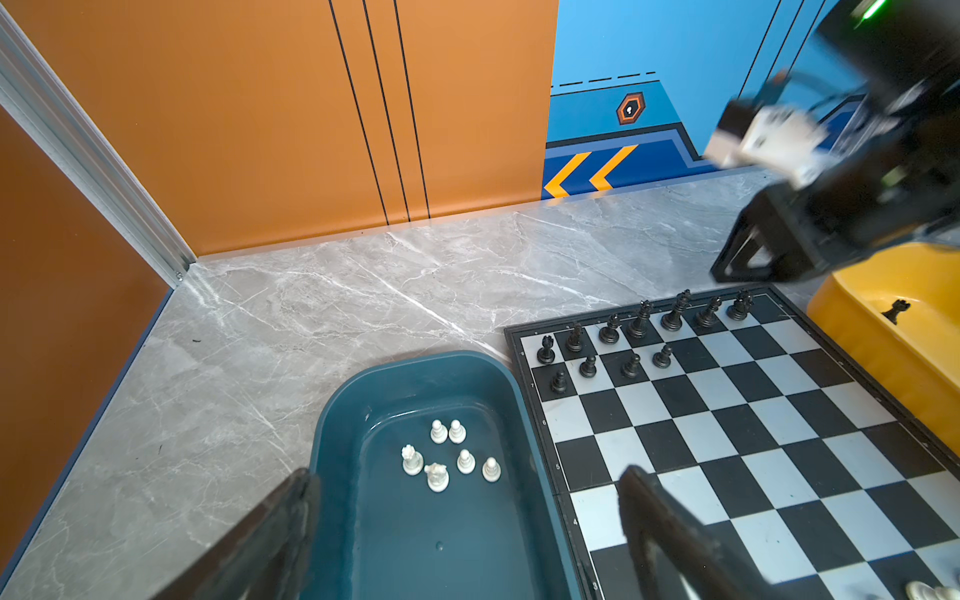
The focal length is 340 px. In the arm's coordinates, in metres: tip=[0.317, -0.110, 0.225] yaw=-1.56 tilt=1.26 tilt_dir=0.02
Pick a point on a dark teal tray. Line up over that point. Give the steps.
Dark teal tray: pixel (475, 540)
Going straight down, the gripper lands at: (477, 594)
Gap right in the image ≈ -0.001 m
Gap up in the image ≈ 0.029 m
Image right, in the arm's axes = (cos(yaw), sin(yaw)) = (cos(-1.56), sin(-1.56)) = (0.011, -1.000)
Image up, in the arm's axes = (-sin(yaw), cos(yaw)) = (1.000, 0.011)
Move = gap right × image right + gap up × image up = -0.001 × (0.011, -1.000) + 0.029 × (1.000, 0.011) = (0.029, 0.001) m
Target = tip + move = (0.317, -0.110) + (0.029, 0.001) = (0.346, -0.109) m
Distance to move = √(0.029² + 0.001²) = 0.029 m
Lined up before moving (within 0.02 m)? 0.029 ≥ 0.02, so no
